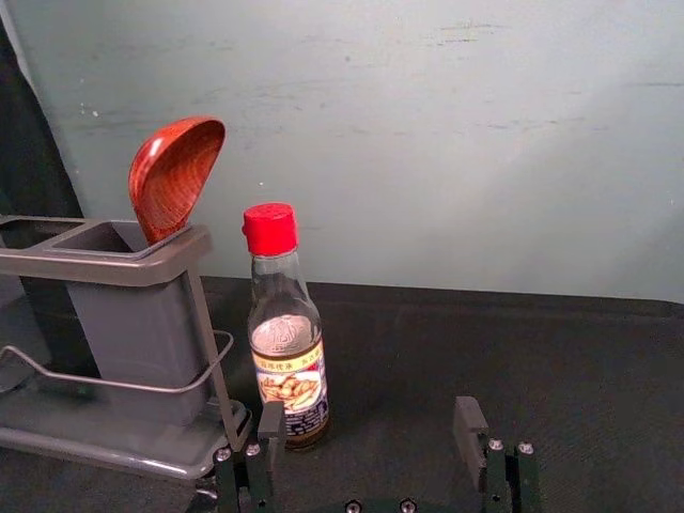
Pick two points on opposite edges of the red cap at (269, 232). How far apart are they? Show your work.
True span ≈ 3.3 cm
Edge pixels: (266, 204), (273, 255)
Span in pixels = √((273 - 266)² + (255 - 204)²) = 51 px
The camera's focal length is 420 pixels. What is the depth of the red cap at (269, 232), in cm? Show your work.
Distance = focal length × true span / span in pixels = 420 × 3.3 / 51 = 27.2 cm
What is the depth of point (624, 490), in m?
0.282
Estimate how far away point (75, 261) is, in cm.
21.5
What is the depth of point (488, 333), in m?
0.416
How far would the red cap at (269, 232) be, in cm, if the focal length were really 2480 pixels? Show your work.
Distance = focal length × true span / span in pixels = 2480 × 3.3 / 51 = 160.5 cm
